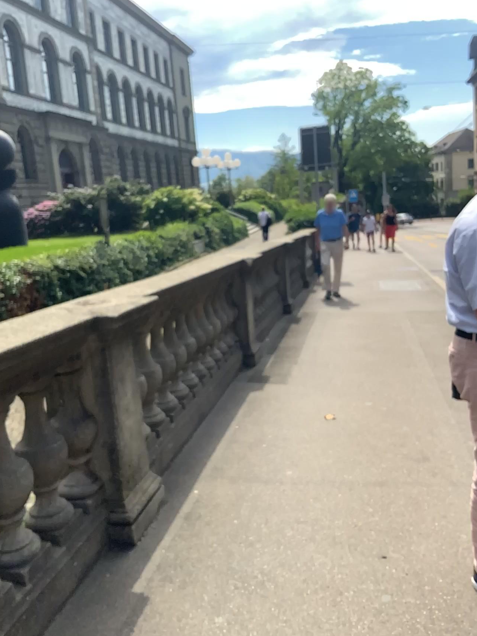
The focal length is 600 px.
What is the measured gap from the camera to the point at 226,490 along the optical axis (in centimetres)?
314

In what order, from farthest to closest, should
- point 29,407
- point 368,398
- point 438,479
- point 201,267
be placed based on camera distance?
1. point 368,398
2. point 201,267
3. point 438,479
4. point 29,407

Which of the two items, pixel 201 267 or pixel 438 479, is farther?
pixel 201 267

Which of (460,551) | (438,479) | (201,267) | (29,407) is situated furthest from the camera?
(201,267)

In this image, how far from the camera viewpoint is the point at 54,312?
2220 mm

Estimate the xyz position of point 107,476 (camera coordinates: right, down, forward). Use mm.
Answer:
(-585, 706, 2679)

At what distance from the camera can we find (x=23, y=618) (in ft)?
6.44

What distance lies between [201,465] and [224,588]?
1121mm

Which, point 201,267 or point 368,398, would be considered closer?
point 201,267

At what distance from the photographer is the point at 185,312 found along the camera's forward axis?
13.5 feet

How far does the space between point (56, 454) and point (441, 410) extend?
2.92 meters

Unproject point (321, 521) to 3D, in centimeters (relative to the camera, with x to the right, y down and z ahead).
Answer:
(39, 95, 282)

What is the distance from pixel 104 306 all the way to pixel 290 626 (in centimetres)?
140

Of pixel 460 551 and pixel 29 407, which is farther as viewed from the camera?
pixel 460 551

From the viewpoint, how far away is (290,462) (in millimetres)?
3484

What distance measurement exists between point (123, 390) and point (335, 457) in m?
1.48

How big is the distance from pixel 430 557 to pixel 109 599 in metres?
1.29

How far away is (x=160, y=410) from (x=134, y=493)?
73cm

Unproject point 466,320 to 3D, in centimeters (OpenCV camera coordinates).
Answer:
(78, 1, 205)

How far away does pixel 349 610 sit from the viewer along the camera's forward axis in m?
2.20

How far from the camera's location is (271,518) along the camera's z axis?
2.86m

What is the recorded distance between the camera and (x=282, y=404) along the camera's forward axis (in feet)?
14.8

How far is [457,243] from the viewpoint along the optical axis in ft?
6.59
